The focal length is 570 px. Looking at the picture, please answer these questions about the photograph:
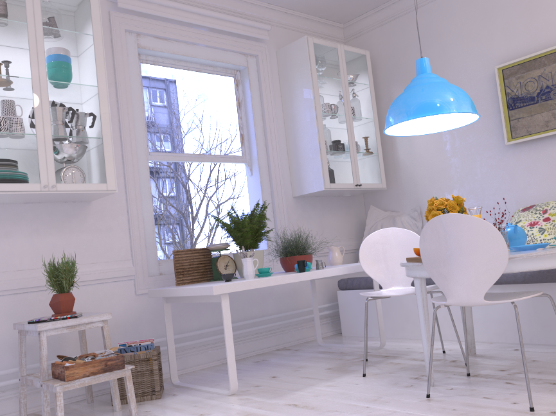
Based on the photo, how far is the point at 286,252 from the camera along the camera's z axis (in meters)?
4.03

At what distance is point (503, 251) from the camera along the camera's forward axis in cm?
239

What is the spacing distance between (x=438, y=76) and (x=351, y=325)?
7.48 ft

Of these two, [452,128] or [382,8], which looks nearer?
[452,128]

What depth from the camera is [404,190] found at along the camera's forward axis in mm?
5213

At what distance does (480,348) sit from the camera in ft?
11.9

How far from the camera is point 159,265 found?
408 cm

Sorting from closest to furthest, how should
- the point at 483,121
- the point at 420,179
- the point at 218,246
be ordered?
the point at 218,246 → the point at 483,121 → the point at 420,179

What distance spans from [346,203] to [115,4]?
2.64 metres

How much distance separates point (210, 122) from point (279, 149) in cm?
64

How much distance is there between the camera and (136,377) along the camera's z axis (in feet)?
10.8

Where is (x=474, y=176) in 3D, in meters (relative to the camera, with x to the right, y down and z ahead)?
(1.63, -0.26, 4.68)

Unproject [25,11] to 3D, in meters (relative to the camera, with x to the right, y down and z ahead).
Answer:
(-1.43, -1.11, 3.27)

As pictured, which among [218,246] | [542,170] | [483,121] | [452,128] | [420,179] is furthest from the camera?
[420,179]

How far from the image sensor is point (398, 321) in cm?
439

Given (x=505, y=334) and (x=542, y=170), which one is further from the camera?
(x=542, y=170)

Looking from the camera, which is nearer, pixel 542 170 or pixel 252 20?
pixel 542 170

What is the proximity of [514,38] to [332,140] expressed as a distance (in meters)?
1.62

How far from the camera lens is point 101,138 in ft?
11.4

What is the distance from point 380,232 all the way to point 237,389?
1.37 meters

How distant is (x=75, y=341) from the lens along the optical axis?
3.59 metres

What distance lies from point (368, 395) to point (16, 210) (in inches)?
91.4

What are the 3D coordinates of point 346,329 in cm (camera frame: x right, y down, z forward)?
(58, 103, 480)
